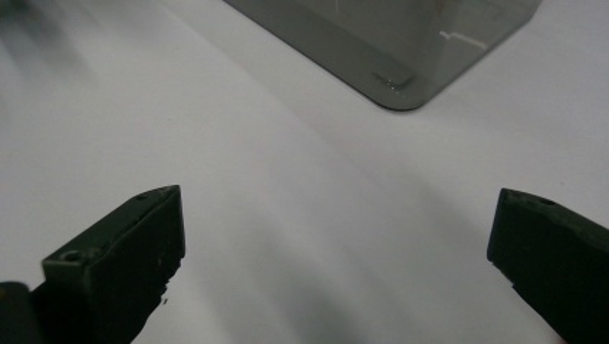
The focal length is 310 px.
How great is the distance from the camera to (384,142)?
0.581 feet

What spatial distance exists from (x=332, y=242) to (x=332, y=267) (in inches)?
0.45

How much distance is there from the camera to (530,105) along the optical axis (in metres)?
0.186

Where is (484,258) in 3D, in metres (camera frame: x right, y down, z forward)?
(0.081, 0.039, 0.140)

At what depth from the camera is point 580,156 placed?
165 millimetres

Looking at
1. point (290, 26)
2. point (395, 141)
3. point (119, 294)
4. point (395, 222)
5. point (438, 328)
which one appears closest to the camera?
point (119, 294)

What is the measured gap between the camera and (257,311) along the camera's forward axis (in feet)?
0.440

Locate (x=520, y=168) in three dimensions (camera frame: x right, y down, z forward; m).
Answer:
(0.114, -0.002, 0.164)

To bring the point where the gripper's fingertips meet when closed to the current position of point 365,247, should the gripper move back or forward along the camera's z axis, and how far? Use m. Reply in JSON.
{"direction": "forward", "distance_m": 0.033}

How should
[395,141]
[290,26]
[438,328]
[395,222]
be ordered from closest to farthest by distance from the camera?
[438,328] → [395,222] → [395,141] → [290,26]

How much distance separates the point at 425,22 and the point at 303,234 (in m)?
0.189

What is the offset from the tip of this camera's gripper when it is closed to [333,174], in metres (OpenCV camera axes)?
(0.007, -0.005, 0.056)

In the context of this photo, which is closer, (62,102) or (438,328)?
(438,328)

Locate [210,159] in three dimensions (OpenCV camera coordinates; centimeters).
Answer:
(-5.4, -0.7, 17.9)

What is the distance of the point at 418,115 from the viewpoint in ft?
0.612

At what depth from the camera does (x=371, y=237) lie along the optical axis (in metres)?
0.148

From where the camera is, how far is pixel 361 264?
142mm

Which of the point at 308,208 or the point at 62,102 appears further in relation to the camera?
the point at 62,102

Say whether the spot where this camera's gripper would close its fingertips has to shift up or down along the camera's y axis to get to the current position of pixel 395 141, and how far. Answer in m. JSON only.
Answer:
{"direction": "up", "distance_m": 0.024}

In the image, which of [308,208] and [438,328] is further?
[308,208]

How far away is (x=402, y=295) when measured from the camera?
0.133m

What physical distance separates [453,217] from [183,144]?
0.506ft

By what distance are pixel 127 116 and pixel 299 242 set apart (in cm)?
14.4

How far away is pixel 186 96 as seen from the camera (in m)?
0.209

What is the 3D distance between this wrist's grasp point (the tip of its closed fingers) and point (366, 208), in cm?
5.1

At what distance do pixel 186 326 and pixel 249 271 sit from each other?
3.4cm

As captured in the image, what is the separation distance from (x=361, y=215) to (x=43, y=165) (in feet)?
0.622
